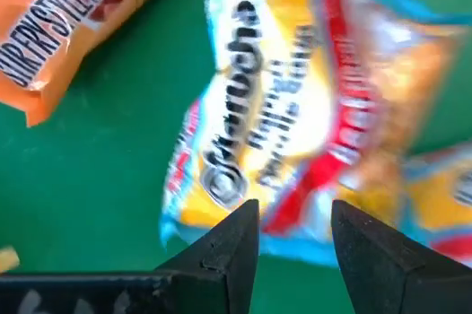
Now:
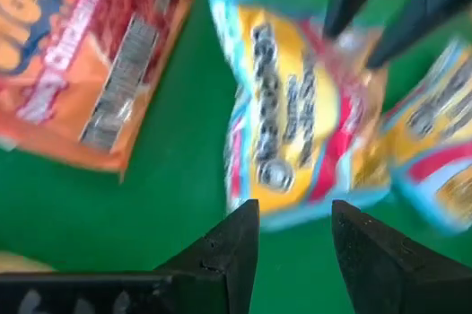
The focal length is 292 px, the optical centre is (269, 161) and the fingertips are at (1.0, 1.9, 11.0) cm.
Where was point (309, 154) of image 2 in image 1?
[275, 170]
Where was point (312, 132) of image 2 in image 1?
[288, 144]
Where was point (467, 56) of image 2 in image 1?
out of view
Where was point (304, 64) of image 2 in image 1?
[297, 49]
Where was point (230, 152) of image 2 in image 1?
[181, 139]
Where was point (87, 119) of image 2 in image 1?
[3, 38]
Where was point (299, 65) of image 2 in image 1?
[289, 48]
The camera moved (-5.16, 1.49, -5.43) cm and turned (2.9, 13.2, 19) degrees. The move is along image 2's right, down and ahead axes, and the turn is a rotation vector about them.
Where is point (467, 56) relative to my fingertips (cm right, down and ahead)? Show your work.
In image 1: out of view, so can't triangulate
Depth ≈ 23.4 cm
Right of the camera ≈ 16.1 cm
Down from the camera ≈ -8.5 cm
From the fingertips = (right, down, depth) - fingertips = (16.1, -8.5, 23.4) - (1.0, 1.9, 11.0) = (15.1, -10.4, 12.4) cm
Would closing now pinch that exact spot? no
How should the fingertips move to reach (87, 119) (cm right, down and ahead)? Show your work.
In image 1: (3, 38)
Lens distortion: small
With the camera's turn undone = (3, 38) rotated by (-2.9, -13.2, -19) degrees = (-185, 152)
Disparity in x = -185 - 87 = -272 px
Pixels from centre = -185 - 269 = -454 px
Depth = (focal length × move right - pixels from centre × move ahead) / disparity = (292 × (-5.16) - (-454) × (-5.43)) / (-272) = (-1506.72 - 2465.22) / (-272) = -3971.94 / (-272) = 14.6 cm
Right of the camera = (x - centre x) × depth / focal length = (87 - 269) × 14.6 / 292 = -9.1 cm
Down from the camera = (y - centre y) × depth / focal length = (119 - 161) × 14.6 / 292 = -2.1 cm
From the fingertips = (right, down, depth) - fingertips = (-9.1, -2.1, 14.6) - (1.0, 1.9, 11.0) = (-10.1, -4.0, 3.6) cm
Would closing now pinch that exact spot? no
